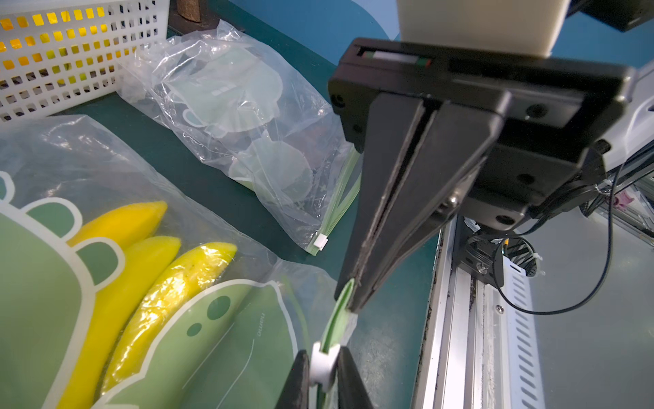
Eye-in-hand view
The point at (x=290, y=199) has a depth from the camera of 251 mm.
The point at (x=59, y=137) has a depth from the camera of 217 mm.
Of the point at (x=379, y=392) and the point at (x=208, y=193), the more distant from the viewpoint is the point at (x=208, y=193).
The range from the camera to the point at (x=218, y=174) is 254 mm.
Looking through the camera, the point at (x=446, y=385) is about 212 mm away.
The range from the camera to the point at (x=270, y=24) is 530 mm.
